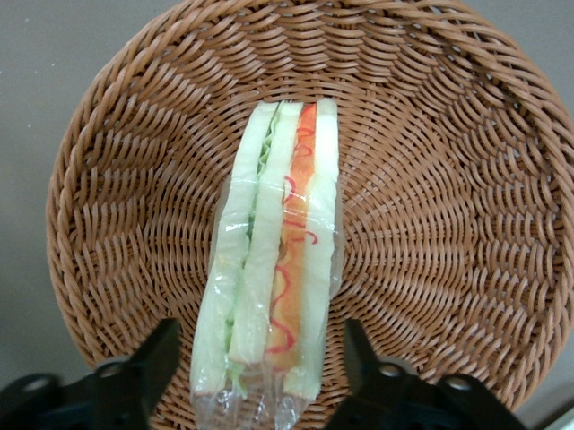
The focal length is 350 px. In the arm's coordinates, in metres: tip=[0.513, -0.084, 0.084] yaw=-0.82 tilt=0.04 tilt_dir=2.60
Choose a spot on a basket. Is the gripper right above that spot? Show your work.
Basket: pixel (457, 138)
Going straight down, the gripper lands at: (263, 330)
Error right in the picture ~ 0.113 m
Error up in the picture ~ 0.090 m
Picture right, in the arm's axes = (cos(yaw), sin(yaw)) = (cos(-0.82), sin(-0.82)) = (0.682, -0.731)
Picture up, in the arm's axes = (-sin(yaw), cos(yaw)) = (0.731, 0.682)
Move = error right * picture right + error up * picture up = 0.113 * (0.682, -0.731) + 0.090 * (0.731, 0.682) = (0.143, -0.021) m
New position = tip + move = (0.513, -0.084) + (0.143, -0.021) = (0.656, -0.105) m
Length of the move = sqrt(0.143**2 + (-0.021)**2) = 0.145 m
Lined up (within 0.02 m)? 0.145 >= 0.02, so no
